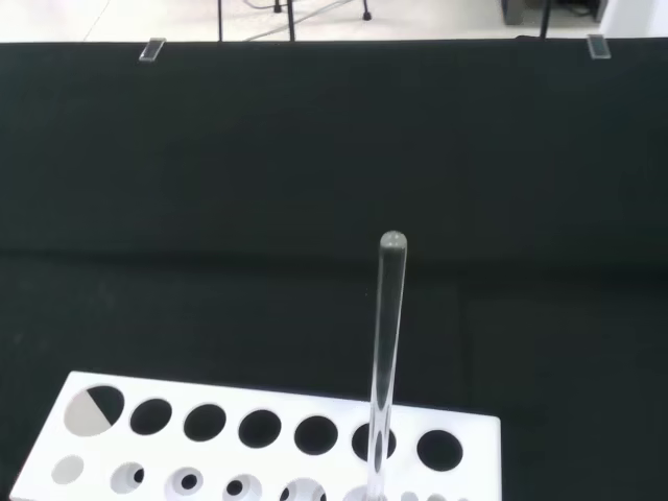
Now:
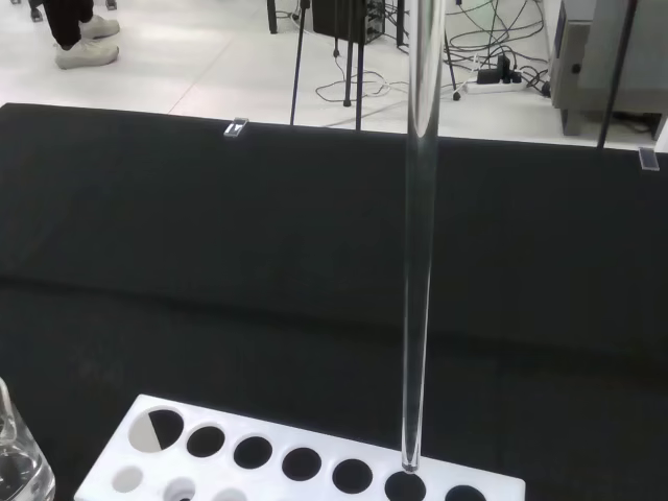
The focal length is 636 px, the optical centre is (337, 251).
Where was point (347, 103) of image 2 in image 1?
[277, 9]
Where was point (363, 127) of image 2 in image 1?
[298, 37]
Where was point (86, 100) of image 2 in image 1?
out of view
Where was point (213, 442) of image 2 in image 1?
[160, 415]
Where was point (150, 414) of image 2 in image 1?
[89, 391]
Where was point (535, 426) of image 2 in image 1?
[503, 346]
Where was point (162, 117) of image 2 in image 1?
[68, 45]
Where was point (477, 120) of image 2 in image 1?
[416, 17]
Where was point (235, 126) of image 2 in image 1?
[151, 48]
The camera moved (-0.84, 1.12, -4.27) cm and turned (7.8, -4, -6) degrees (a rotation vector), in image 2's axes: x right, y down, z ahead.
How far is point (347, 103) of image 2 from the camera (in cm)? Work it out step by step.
Match in image 1: (277, 9)
Lens distortion: small
With the camera's turn undone = (277, 9) rotated by (-7.8, 4, 6) degrees = (343, 102)
Disparity in x = 343 − 347 = -4 px, too small to triangulate
Estimated depth ≈ 246.7 cm
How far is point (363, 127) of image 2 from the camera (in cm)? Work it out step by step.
Match in image 1: (298, 37)
Lens distortion: small
With the camera's turn undone = (298, 37) rotated by (-7.8, 4, 6) degrees = (360, 129)
Disparity in x = 360 − 363 = -3 px, too small to triangulate
Estimated depth ≈ 236.1 cm
